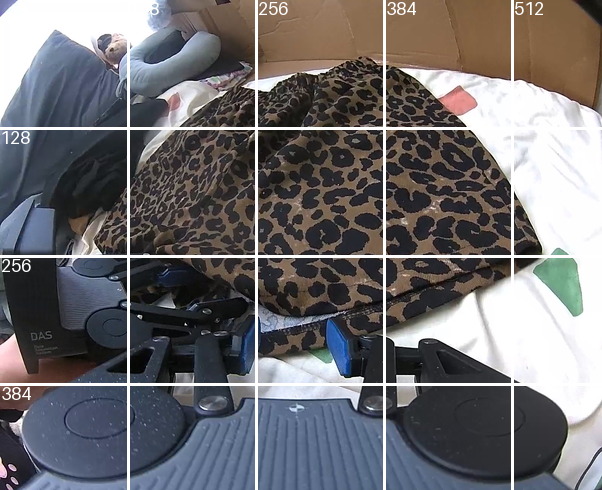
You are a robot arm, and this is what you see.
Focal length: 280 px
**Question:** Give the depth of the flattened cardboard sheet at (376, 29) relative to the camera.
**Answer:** It's about 35.7 centimeters away.

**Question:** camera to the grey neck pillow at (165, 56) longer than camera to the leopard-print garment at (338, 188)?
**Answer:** Yep

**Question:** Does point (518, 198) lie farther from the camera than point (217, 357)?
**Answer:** Yep

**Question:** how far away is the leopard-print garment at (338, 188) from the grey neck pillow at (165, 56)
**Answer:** Roughly 67.5 centimeters.

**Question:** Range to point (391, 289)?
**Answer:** I'd say 17.6 centimeters.

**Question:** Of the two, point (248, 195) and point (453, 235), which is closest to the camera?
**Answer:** Looks like point (453, 235).

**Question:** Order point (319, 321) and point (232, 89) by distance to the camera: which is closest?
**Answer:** Point (319, 321), by the look of it.

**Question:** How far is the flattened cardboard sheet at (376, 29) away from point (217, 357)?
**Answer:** It's about 53.1 centimeters.

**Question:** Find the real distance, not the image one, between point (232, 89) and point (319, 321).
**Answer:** Close to 44.6 centimeters.

